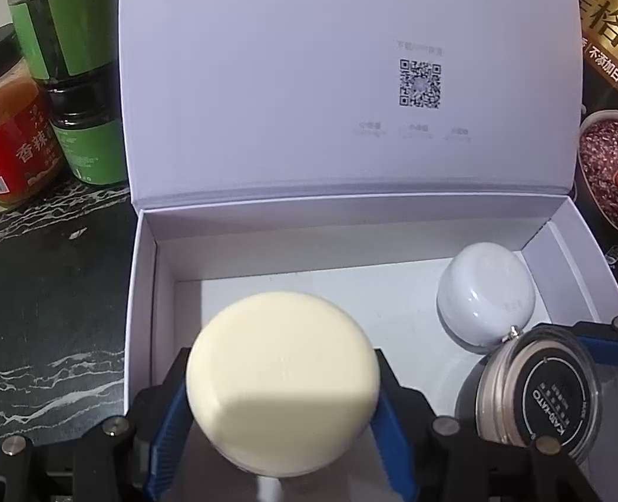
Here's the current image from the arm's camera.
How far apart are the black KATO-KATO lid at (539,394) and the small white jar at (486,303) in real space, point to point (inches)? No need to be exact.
roughly 2 inches

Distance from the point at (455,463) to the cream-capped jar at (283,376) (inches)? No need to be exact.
My estimate is 2 inches.

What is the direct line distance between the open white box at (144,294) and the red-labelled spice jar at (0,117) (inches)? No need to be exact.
6 inches or so.

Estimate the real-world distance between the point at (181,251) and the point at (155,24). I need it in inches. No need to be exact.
About 4 inches apart.

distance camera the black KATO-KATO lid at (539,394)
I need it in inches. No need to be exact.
Approximately 5 inches.

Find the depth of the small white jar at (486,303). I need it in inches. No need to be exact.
About 6 inches.

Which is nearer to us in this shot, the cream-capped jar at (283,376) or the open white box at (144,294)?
Going with the cream-capped jar.

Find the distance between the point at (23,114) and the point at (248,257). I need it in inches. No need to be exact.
Looks like 6 inches.

